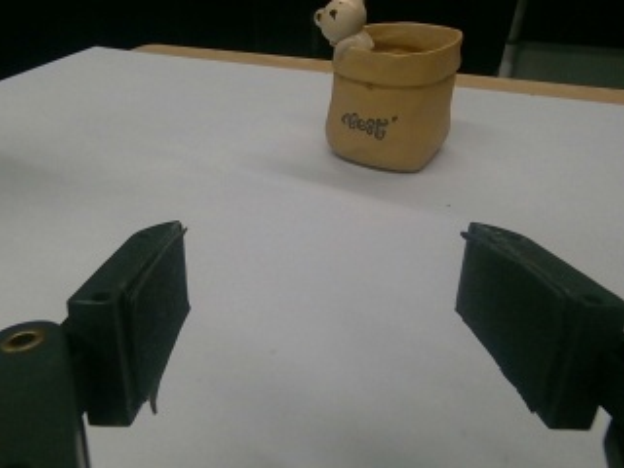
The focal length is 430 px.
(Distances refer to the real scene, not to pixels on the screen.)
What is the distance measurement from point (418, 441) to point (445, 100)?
20.0 centimetres

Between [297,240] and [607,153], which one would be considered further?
[607,153]

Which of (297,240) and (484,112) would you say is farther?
(484,112)

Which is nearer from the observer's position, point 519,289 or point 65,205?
point 519,289

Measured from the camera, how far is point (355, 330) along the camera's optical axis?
188 mm

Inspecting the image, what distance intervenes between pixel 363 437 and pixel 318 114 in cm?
28.6

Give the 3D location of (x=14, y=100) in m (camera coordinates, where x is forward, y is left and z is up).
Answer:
(0.458, 0.338, 0.152)

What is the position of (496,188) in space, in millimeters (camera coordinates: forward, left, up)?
(267, -113, 28)

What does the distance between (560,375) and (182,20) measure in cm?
157.9

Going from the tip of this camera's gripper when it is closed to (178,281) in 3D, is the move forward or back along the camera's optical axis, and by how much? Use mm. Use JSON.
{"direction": "back", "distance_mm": 24}

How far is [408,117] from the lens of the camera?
0.26m

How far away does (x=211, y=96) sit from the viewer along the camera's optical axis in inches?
16.82

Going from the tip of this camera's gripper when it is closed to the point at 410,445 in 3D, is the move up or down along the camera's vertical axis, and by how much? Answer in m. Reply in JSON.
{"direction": "down", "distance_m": 0.067}

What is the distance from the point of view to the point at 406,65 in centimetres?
24.1

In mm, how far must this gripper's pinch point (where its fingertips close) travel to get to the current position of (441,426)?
87

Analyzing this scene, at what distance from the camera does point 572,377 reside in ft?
0.24

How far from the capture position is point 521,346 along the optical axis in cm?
8.3

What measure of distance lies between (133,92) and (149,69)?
0.266 ft

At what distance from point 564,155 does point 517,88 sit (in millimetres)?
182

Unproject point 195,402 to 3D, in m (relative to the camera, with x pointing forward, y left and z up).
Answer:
(0.165, 0.046, -0.067)

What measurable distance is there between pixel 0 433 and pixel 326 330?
0.499 feet

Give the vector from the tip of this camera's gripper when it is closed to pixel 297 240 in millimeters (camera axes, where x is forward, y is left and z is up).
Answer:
(127, 10, 3)

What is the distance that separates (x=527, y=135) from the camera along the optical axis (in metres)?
0.32

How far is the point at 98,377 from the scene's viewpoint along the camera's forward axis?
6.6 centimetres

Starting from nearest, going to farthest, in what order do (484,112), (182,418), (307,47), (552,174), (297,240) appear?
(182,418) < (297,240) < (552,174) < (484,112) < (307,47)

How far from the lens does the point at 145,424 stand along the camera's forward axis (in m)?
0.16

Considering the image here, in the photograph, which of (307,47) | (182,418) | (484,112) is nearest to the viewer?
(182,418)
